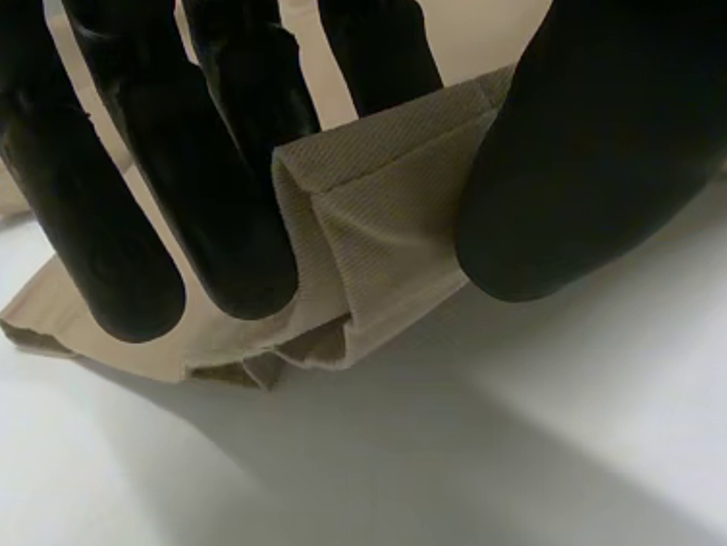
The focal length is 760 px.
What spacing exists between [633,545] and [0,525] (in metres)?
0.183

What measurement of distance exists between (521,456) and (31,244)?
301 millimetres

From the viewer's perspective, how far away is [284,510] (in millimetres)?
180

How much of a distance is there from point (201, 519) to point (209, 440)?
0.027 metres

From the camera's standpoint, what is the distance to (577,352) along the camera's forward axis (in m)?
0.180

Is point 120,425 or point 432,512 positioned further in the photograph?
point 120,425

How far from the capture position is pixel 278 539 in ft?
0.571

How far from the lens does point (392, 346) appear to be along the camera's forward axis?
208mm

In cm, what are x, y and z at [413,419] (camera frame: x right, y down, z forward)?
(1.2, 3.6, 18.5)

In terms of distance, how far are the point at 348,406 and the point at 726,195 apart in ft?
0.367

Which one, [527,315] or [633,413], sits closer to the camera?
[633,413]

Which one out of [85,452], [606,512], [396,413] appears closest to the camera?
[606,512]

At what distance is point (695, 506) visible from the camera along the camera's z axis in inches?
5.52

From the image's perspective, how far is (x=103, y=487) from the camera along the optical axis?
215 millimetres

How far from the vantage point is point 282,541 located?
0.173 meters

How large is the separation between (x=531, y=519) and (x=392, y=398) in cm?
5.3

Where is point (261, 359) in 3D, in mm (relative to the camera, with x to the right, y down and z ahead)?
(-30, 25, 218)

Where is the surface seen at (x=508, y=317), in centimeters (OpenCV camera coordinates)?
(3.7, 1.2, 19.8)

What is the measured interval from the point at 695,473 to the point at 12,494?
19.7 centimetres

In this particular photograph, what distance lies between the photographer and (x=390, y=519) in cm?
16.5

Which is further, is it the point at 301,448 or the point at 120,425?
the point at 120,425

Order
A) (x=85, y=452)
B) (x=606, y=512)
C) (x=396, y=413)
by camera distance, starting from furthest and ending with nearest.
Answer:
(x=85, y=452) > (x=396, y=413) > (x=606, y=512)

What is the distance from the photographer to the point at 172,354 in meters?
0.237
